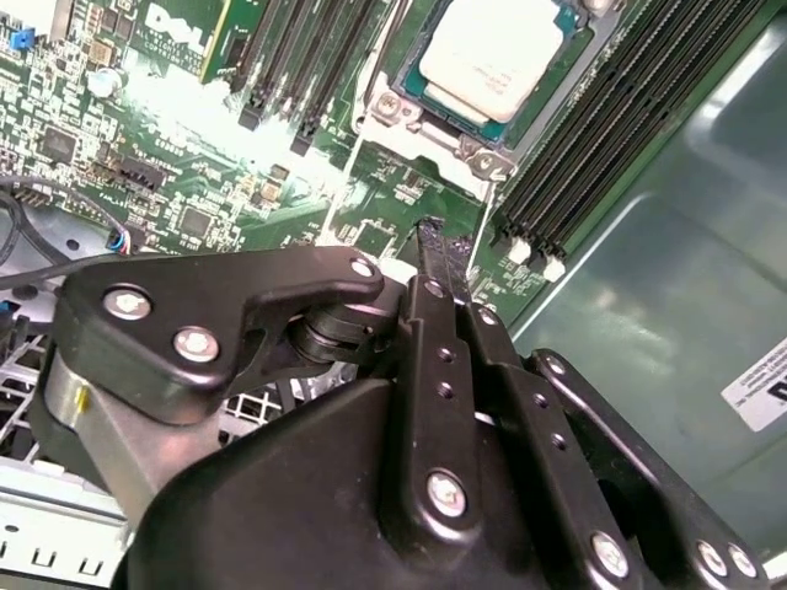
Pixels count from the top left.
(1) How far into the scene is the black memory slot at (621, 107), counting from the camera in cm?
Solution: 19.7
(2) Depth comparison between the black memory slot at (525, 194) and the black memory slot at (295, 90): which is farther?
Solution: black memory slot at (525, 194)
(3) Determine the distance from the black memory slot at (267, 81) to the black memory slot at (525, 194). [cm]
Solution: 11.6
